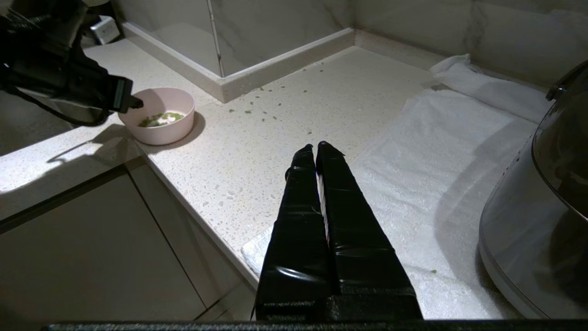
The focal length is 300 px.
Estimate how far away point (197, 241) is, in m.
0.772
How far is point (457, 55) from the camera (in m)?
0.625
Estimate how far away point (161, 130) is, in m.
0.462
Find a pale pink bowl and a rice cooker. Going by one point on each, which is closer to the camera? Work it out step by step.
Pale pink bowl: pixel (158, 130), depth: about 46.1 cm
Rice cooker: pixel (542, 220), depth: about 22.9 cm
Depths: 22.9 < 46.1
Closer: rice cooker
